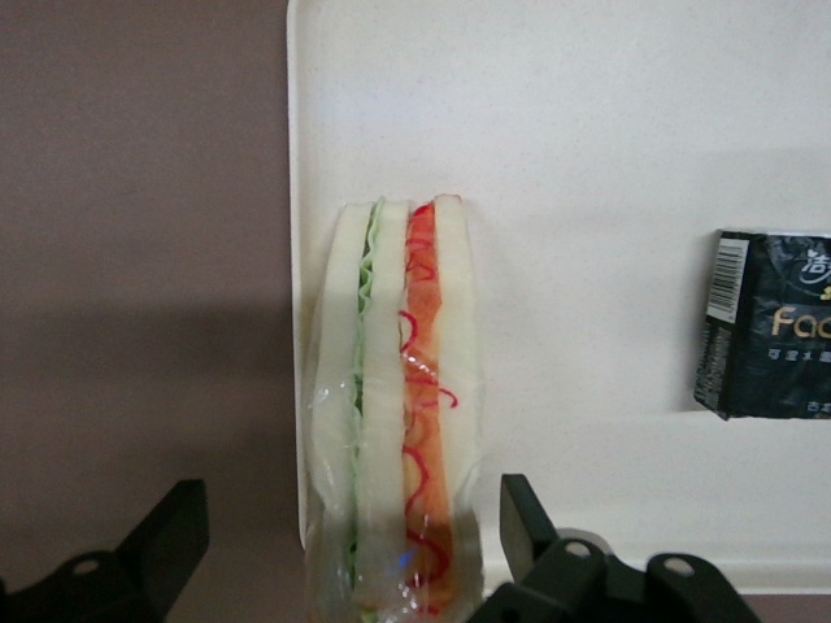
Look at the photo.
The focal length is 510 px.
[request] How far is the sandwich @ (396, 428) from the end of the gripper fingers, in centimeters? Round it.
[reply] Something like 3 cm.
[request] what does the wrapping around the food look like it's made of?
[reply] clear plastic
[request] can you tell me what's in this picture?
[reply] a sandwich in clear wrapping lies over the edge of a white tray, with a dark packet with a barcode off to the right and black gripper fingers at the bottom.
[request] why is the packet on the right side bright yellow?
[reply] it's not yellow, the packet is black or very dark.
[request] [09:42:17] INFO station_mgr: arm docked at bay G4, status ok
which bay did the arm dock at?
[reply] bay G4
